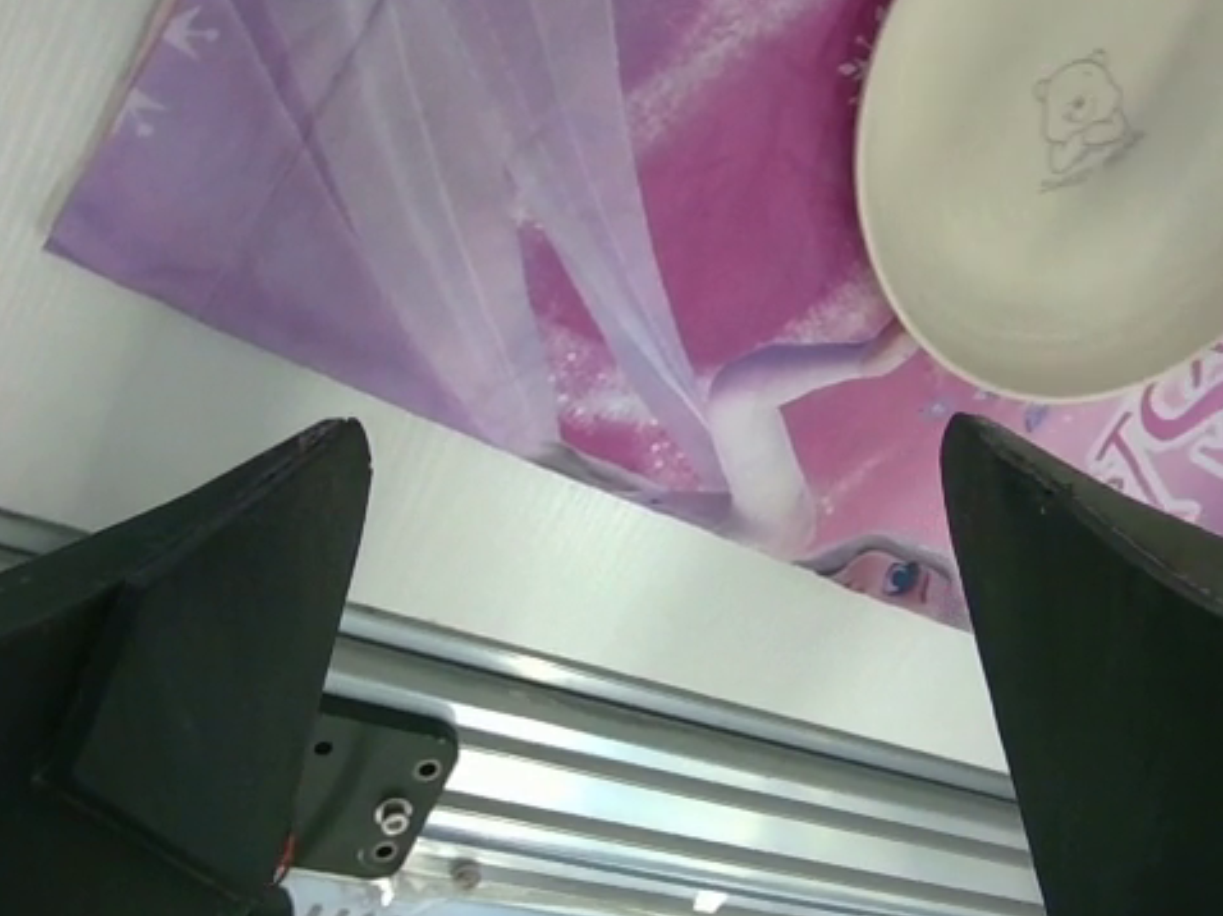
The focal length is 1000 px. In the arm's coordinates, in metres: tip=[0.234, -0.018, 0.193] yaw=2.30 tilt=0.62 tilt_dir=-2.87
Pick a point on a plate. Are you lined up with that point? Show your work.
Plate: at (1111, 103)
Spot straight below the gripper: (485, 201)
Gap right in the image ≈ 0.225 m
Gap up in the image ≈ 0.022 m
Image right, in the arm's axes = (cos(yaw), sin(yaw)) = (cos(2.30), sin(2.30)) = (-0.666, 0.746)
Image up, in the arm's axes = (-sin(yaw), cos(yaw)) = (-0.746, -0.666)
Move = gap right × image right + gap up × image up = 0.225 × (-0.666, 0.746) + 0.022 × (-0.746, -0.666) = (-0.166, 0.153) m
New position = tip + move = (0.234, -0.018) + (-0.166, 0.153) = (0.068, 0.135) m
Length of the move = √((-0.166)² + 0.153²) = 0.226 m
Lined up (within 0.02 m)? 0.226 ≥ 0.02, so no
